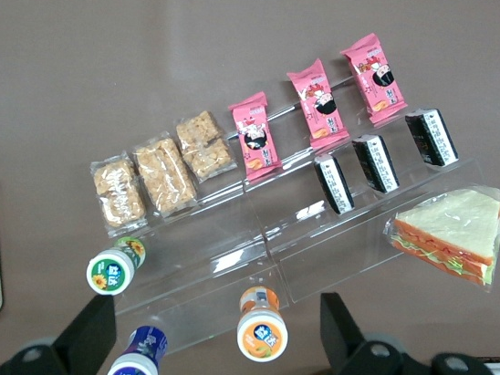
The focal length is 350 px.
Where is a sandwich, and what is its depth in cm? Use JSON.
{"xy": [453, 230], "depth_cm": 37.5}
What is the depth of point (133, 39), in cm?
57.6
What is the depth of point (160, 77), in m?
0.58
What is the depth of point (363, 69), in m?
0.52
